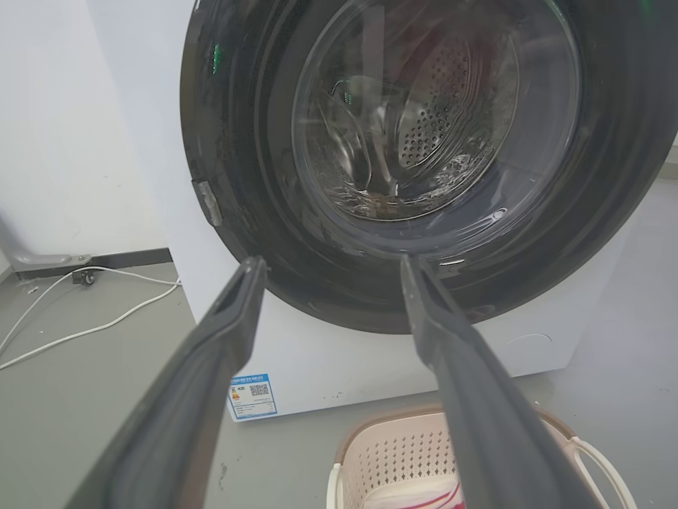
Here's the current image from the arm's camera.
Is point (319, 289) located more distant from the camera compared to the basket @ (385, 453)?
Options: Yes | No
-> No
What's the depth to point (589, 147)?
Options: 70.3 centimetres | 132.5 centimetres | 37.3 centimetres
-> 37.3 centimetres
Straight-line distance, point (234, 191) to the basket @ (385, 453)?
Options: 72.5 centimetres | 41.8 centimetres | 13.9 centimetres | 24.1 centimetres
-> 41.8 centimetres
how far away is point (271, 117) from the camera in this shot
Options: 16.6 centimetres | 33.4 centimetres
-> 33.4 centimetres
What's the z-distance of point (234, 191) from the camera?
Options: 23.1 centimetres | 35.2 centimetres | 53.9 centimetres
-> 35.2 centimetres
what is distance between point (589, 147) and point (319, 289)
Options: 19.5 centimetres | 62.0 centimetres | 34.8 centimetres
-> 34.8 centimetres
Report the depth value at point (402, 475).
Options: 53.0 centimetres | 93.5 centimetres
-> 53.0 centimetres
